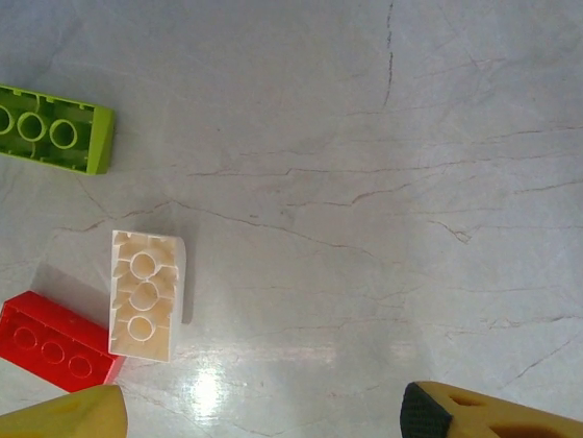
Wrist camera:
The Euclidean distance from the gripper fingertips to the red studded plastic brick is 6.5in.
